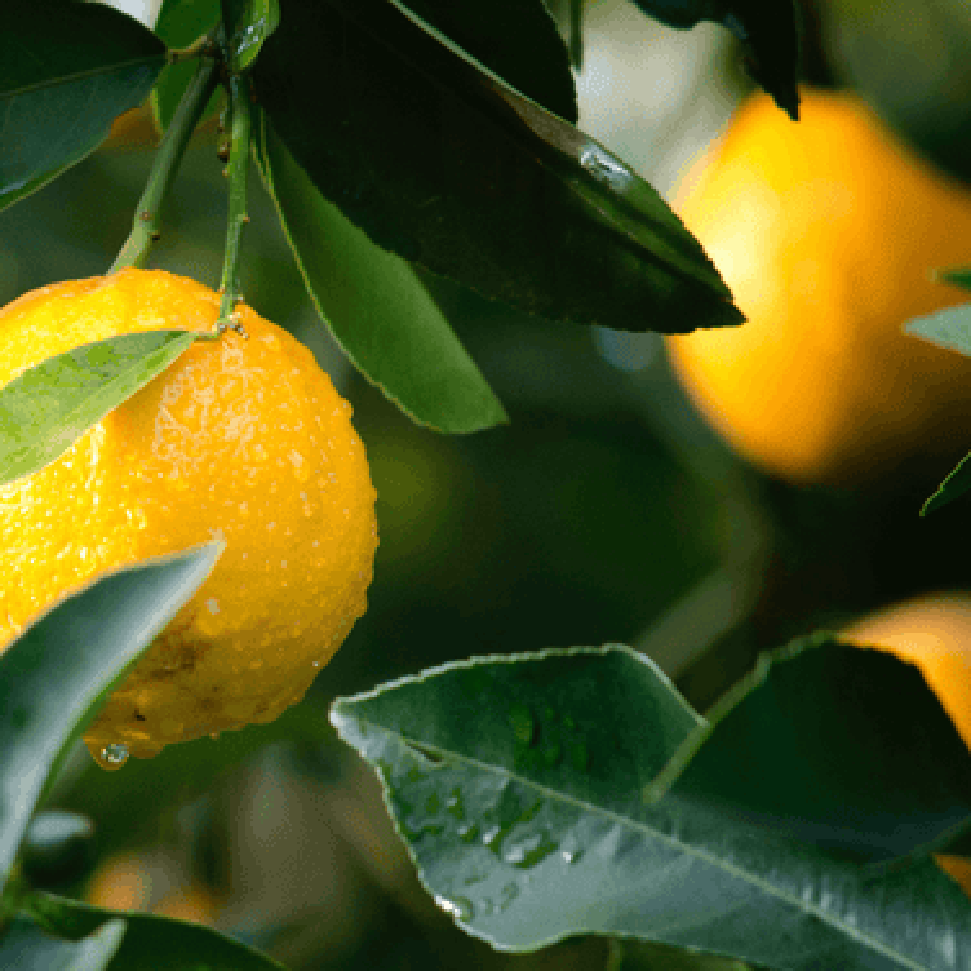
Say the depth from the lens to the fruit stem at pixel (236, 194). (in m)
0.336
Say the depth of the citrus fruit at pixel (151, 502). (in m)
0.322
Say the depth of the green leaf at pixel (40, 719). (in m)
0.285
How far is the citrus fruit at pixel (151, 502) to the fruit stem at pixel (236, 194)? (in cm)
4.9
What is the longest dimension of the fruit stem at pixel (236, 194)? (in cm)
3.9
